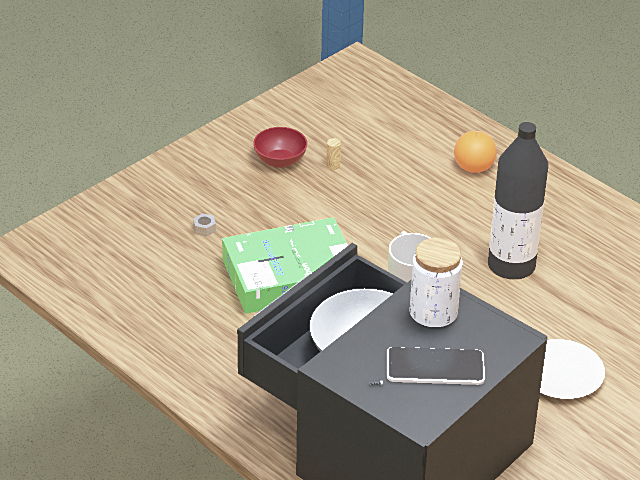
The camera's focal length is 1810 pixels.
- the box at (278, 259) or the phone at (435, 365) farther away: the box
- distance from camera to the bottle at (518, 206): 10 feet
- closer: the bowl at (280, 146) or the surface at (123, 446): the bowl at (280, 146)
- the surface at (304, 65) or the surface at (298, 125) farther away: the surface at (304, 65)
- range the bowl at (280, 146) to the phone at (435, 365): 3 feet
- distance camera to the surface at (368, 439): 9 feet
